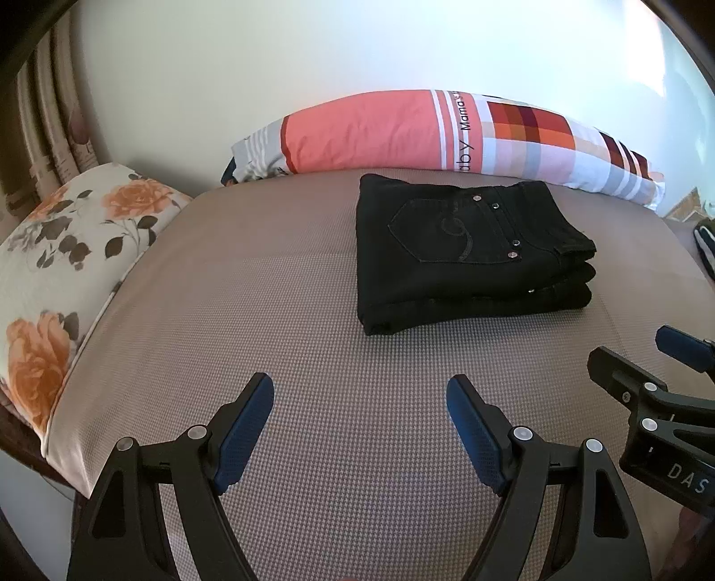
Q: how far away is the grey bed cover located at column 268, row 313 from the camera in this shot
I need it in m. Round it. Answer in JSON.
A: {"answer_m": 0.27}
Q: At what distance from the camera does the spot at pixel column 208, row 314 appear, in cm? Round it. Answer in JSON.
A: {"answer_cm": 28}
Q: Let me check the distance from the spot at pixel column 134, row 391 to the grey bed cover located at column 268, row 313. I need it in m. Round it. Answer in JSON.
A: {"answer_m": 0.19}
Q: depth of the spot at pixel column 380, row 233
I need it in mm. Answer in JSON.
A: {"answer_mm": 282}
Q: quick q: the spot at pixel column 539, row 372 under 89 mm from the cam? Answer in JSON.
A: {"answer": false}
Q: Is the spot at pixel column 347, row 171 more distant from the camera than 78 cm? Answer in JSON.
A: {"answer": false}
